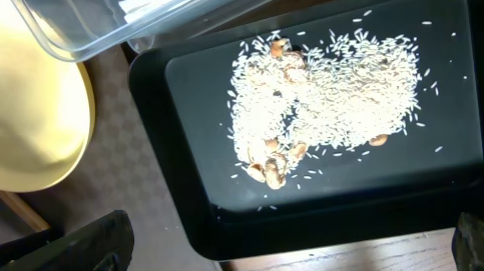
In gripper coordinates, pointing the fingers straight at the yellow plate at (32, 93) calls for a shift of 23.8 cm left and 2.9 cm down.
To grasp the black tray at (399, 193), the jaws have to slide right.
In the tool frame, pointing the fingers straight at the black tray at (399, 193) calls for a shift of 9.8 cm right and 10.9 cm down.
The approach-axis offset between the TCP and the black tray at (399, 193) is 16.7 cm.
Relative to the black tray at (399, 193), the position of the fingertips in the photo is lower.
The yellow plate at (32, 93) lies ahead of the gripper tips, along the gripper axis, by 20.8 cm.
